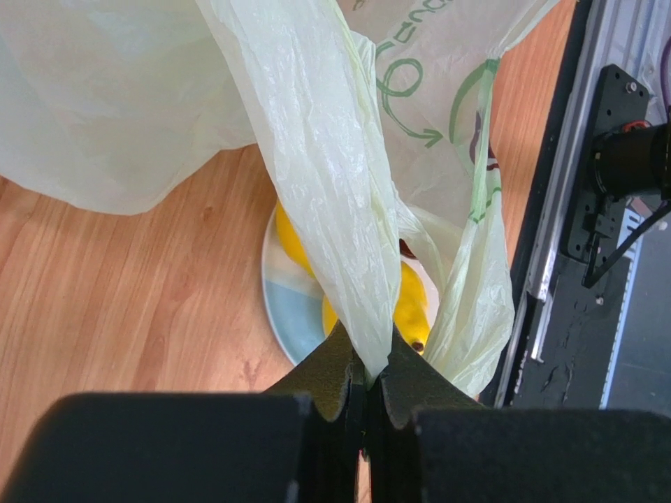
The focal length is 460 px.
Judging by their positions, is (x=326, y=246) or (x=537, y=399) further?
(x=537, y=399)

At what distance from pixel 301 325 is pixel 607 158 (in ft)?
1.06

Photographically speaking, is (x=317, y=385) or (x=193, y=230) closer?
(x=317, y=385)

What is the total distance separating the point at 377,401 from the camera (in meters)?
0.07

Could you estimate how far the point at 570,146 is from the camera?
420 mm

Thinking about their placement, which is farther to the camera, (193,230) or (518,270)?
(518,270)

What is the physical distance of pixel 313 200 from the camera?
98 millimetres

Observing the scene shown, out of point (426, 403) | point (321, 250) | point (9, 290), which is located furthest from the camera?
point (9, 290)

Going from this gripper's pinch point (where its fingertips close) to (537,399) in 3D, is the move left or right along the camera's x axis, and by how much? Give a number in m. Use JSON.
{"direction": "right", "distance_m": 0.180}

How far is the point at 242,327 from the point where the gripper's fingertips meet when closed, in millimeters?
180

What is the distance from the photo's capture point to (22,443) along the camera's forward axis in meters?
0.27

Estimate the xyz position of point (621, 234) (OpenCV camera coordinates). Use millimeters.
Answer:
(300, -18, 452)

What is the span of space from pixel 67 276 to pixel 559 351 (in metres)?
0.41

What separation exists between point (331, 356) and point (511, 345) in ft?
1.19

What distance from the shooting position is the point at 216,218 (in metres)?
0.30

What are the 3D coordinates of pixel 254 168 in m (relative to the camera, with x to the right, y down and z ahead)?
(-0.054, -0.056, 0.310)

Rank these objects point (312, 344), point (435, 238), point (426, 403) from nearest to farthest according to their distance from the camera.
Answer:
point (426, 403) < point (435, 238) < point (312, 344)

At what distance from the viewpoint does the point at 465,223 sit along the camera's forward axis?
0.432 feet

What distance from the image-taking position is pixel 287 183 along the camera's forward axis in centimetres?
9.5

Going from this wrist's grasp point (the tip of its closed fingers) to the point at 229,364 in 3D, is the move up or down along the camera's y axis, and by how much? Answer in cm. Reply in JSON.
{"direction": "down", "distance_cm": 5.5}

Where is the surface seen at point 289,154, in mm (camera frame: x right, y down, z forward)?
(-9, -20, 96)

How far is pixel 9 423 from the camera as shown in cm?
26.3

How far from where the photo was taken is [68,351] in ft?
0.90

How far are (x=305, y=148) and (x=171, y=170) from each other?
212 millimetres

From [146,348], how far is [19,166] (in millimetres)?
124

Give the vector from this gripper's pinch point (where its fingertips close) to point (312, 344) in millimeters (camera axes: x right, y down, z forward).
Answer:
(-26, 45, 172)

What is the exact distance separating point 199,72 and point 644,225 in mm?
381
